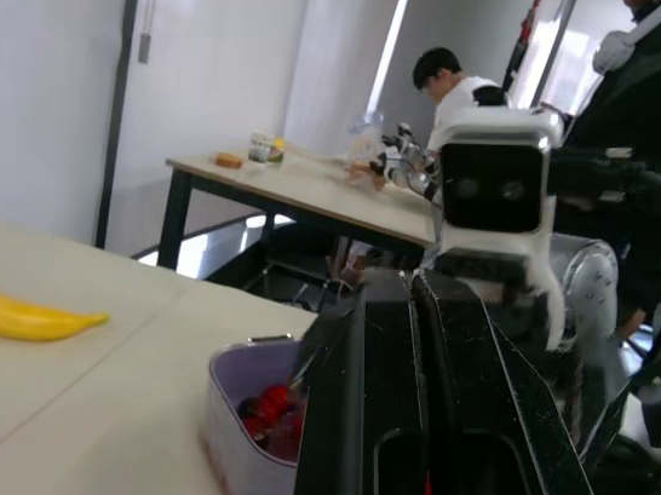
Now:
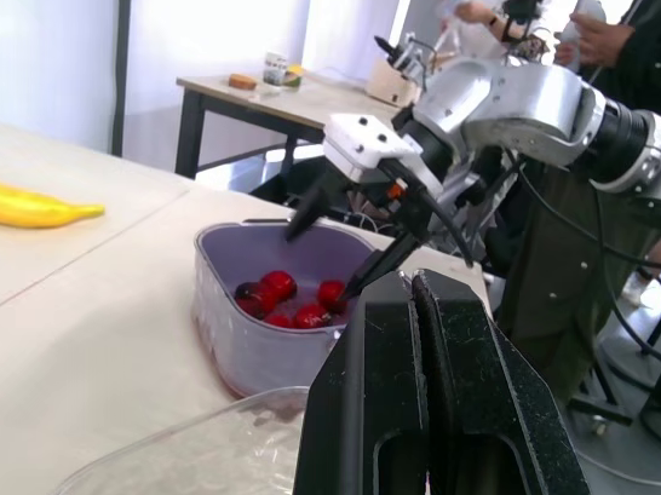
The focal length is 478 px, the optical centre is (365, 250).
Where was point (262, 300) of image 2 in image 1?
[265, 418]
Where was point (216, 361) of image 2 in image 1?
[229, 489]
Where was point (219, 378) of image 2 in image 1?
out of view
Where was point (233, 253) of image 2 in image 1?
[239, 373]
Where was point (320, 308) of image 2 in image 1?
hidden
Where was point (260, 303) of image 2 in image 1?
[264, 420]
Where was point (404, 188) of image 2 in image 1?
hidden
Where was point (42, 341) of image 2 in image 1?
[60, 473]
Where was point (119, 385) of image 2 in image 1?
out of view
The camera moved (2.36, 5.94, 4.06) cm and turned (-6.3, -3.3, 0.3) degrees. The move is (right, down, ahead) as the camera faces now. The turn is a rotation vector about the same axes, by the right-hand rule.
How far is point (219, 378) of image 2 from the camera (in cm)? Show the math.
Same point in image 1: out of view, so can't triangulate
Depth ≈ 33.0 cm
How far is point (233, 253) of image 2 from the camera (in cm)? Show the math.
Same point in image 1: (239, 373)
Lens distortion: small
Corrected for the turn = (239, 373) rotated by (6.3, 3.3, -0.3) degrees = (271, 318)
Disparity in y = 318 − 253 = 65 px
Pixels from centre = 318 − 250 = 68 px
Depth = (focal length × move down − pixels from centre × move ahead) ÷ disparity = (478 × 5.94 − 68 × 4.06) ÷ 65 = (2839.32 − 276.08) ÷ 65 = 2563.24 ÷ 65 = 39.4 cm
